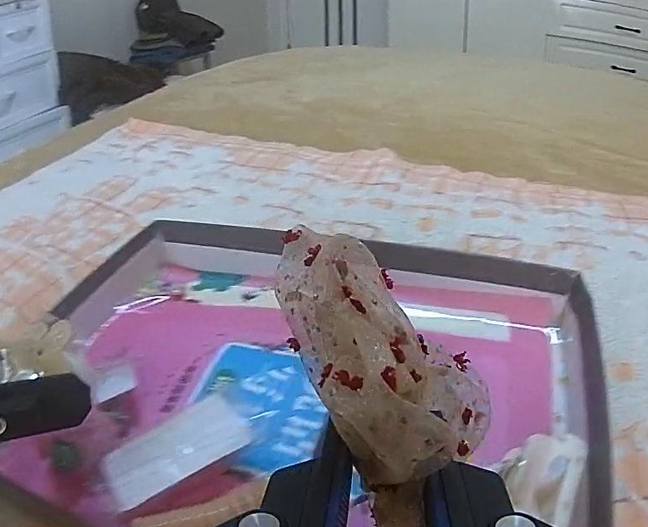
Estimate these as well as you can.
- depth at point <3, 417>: 13.2 cm
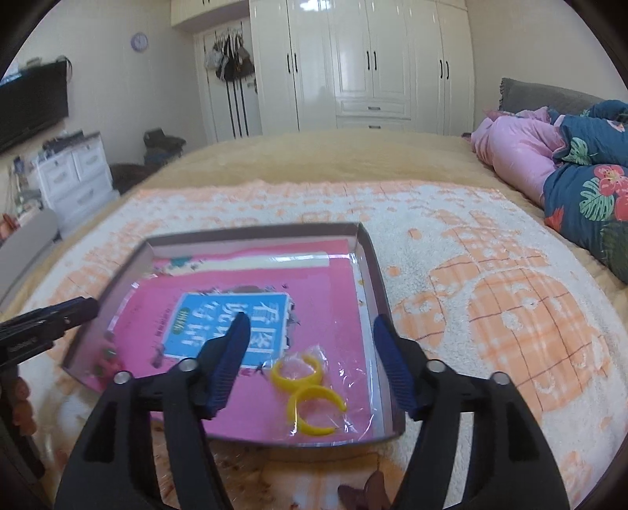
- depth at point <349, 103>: 207.3 cm
